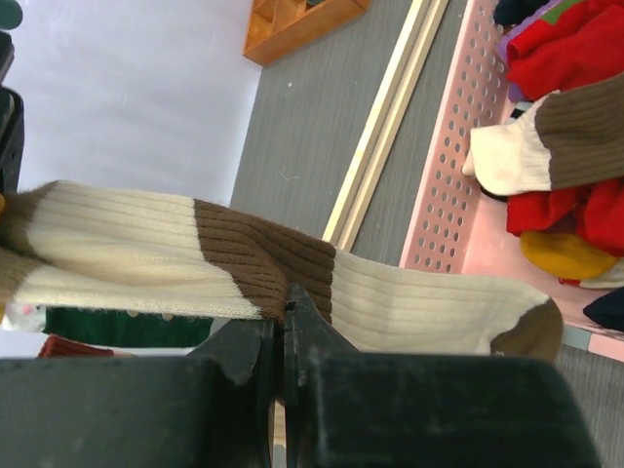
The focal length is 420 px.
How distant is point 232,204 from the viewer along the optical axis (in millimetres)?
766

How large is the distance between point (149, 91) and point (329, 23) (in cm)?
31.0

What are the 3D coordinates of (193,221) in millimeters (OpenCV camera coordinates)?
(-39, -4, 137)

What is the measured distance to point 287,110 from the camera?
698 millimetres

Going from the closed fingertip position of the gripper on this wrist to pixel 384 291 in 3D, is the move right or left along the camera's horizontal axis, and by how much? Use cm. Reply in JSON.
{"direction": "right", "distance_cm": 4.1}

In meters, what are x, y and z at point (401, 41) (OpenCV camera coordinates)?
(0.097, -0.212, 0.469)

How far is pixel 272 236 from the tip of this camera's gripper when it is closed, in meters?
0.018

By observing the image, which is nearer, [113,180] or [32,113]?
[32,113]

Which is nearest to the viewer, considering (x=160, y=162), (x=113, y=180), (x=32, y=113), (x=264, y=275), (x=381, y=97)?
(x=264, y=275)

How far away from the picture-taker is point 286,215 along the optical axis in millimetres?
637

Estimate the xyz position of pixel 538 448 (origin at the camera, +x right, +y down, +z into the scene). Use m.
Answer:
(0.016, 0.015, 0.031)

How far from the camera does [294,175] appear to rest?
64.3cm

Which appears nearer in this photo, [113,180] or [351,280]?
[351,280]

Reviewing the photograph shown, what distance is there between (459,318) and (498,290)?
2.2 cm

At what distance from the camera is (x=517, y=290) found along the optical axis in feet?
0.622

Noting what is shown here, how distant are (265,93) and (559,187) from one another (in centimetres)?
57.7

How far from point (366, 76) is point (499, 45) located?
0.236 meters

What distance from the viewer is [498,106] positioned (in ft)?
1.318

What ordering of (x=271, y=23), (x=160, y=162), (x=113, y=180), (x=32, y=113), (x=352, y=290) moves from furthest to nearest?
(x=271, y=23) → (x=160, y=162) → (x=113, y=180) → (x=32, y=113) → (x=352, y=290)

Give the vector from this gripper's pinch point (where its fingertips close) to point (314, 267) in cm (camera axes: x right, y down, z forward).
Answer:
(1.2, -0.6, 1.0)

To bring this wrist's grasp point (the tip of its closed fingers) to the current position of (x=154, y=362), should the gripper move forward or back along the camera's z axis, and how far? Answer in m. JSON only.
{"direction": "back", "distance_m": 0.115}

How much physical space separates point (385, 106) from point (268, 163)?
275 millimetres

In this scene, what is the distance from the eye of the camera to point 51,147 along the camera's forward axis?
1.998 feet

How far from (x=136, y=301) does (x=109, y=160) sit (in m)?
0.633

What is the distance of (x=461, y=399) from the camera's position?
0.033 meters

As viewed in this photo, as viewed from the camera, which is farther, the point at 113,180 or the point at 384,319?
the point at 113,180

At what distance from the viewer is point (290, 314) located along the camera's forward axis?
4.24 inches
